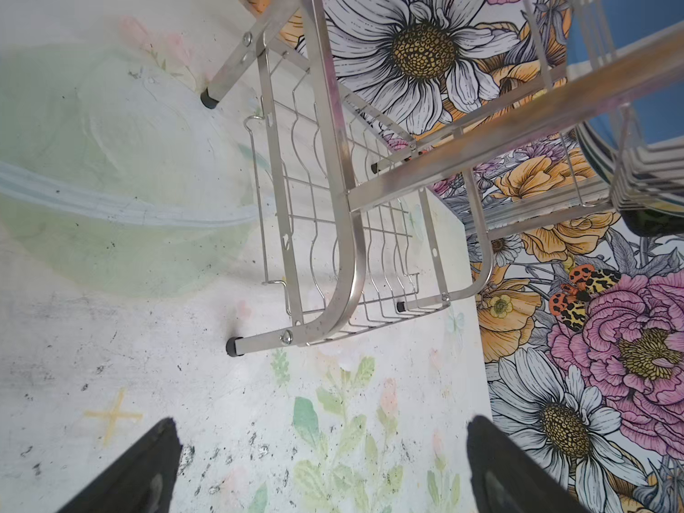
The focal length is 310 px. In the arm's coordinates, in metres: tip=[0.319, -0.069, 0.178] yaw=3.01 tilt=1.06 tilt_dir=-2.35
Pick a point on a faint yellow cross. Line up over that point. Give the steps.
Faint yellow cross: pixel (115, 418)
Spot straight below the gripper: (139, 398)
Error right in the picture: about -0.013 m
Error up in the picture: about -0.011 m
Picture right, in the arm's axes = (cos(yaw), sin(yaw)) = (cos(3.01), sin(3.01)) = (-0.991, 0.131)
Picture up, in the arm's axes = (-sin(yaw), cos(yaw)) = (-0.131, -0.991)
Move = error right * picture right + error up * picture up = -0.013 * (-0.991, 0.131) + (-0.011) * (-0.131, -0.991) = (0.014, 0.009) m
New position = tip + move = (0.319, -0.069) + (0.014, 0.009) = (0.333, -0.060) m
Distance to move = sqrt(0.014^2 + 0.009^2) = 0.017 m
Lined up to begin with (within 0.02 m)? 0.017 < 0.02, so yes
